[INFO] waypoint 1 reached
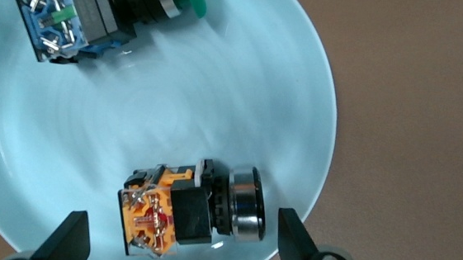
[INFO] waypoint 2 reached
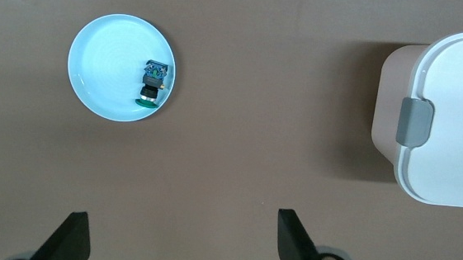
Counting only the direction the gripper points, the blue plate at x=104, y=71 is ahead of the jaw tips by 15.8 in.
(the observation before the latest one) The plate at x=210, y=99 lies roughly 2.4 in from the fingertips.
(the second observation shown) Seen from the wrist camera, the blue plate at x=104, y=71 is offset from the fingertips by 6.6 in to the left.
